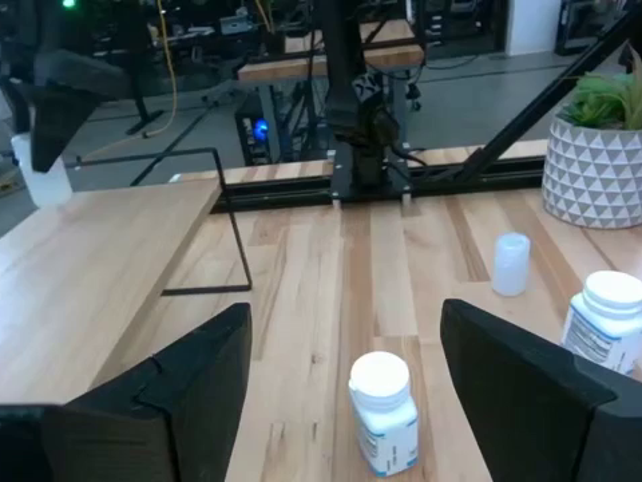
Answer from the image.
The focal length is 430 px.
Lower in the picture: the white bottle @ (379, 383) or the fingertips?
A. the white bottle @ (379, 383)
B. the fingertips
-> A
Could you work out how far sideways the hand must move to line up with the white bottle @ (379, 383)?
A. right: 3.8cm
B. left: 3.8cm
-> A
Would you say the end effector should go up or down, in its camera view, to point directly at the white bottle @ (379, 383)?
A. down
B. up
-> A
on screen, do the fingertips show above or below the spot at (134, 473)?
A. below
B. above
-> B
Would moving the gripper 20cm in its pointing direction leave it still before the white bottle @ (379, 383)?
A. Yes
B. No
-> B
